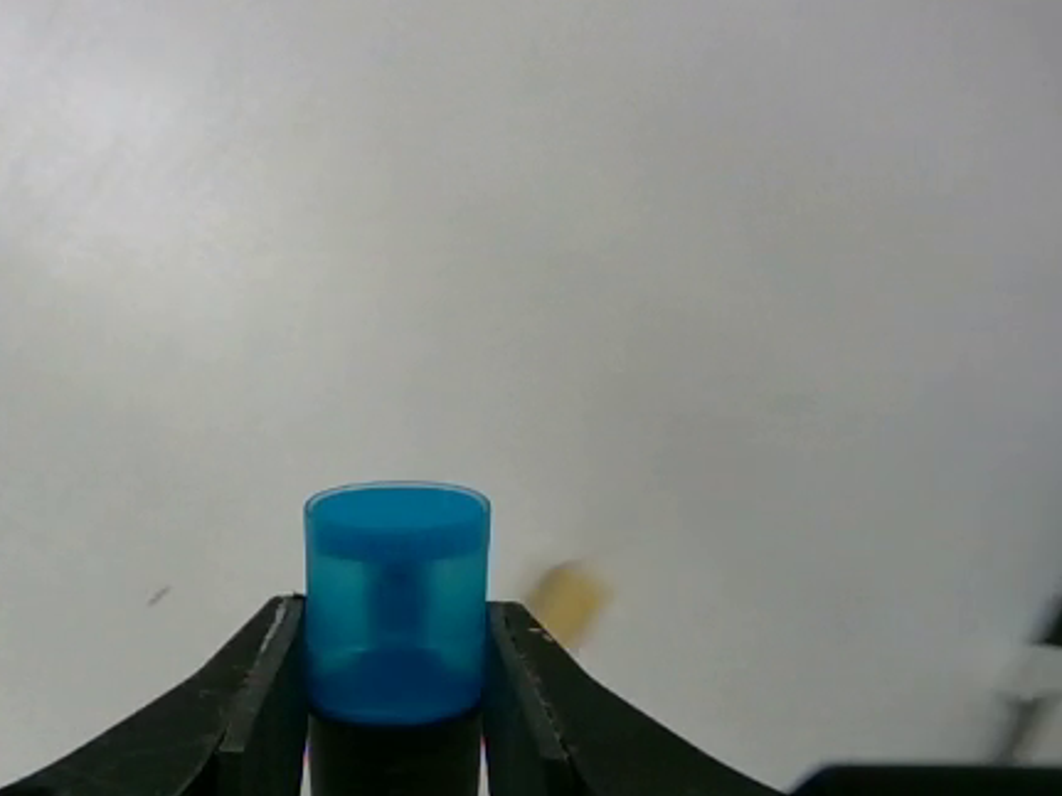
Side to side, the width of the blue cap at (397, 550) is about 2.5 cm.
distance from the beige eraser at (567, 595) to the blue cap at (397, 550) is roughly 14.8 cm
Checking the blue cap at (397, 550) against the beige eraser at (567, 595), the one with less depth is the blue cap.
